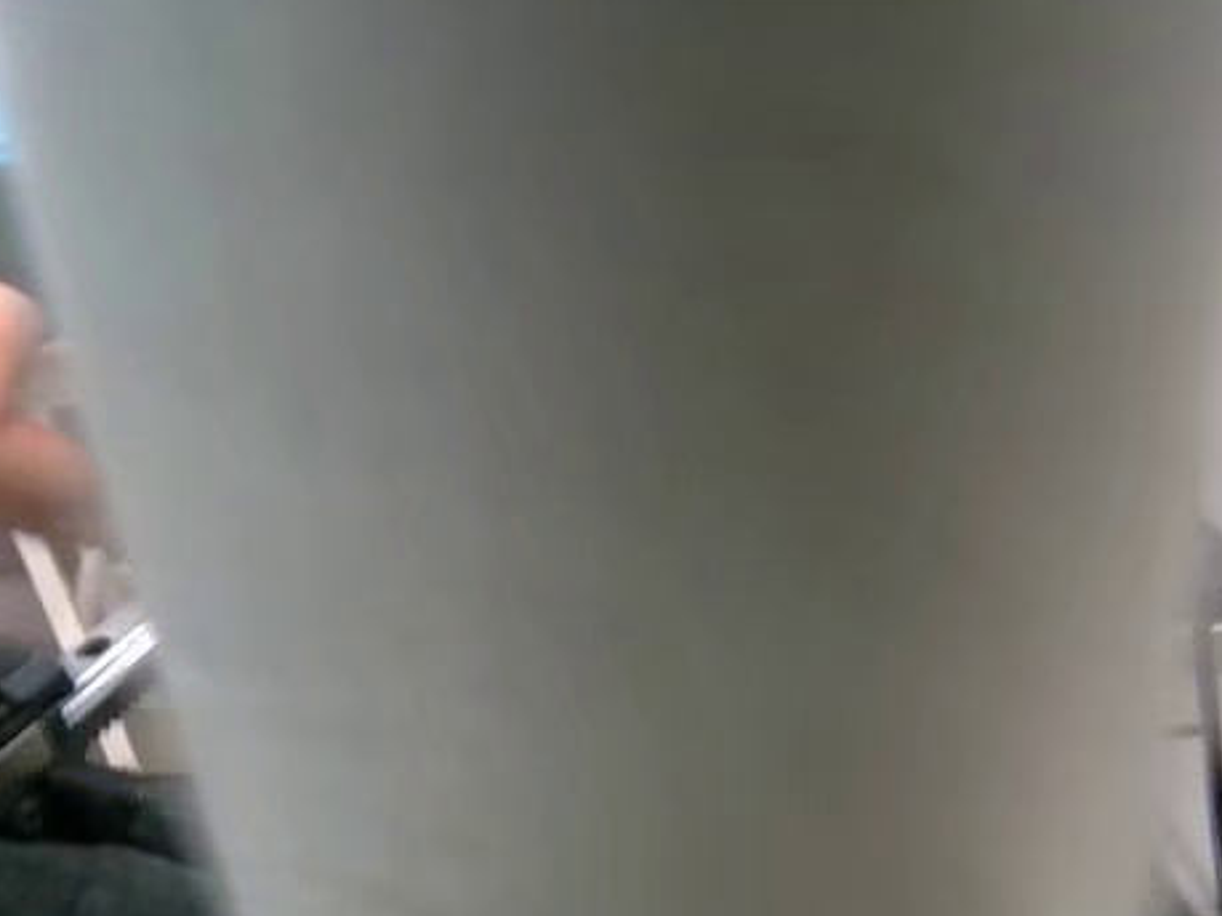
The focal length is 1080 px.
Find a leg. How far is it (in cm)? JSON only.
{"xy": [634, 605], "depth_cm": 5.1}
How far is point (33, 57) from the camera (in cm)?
4.7
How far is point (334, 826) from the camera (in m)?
0.060
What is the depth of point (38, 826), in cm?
16.0
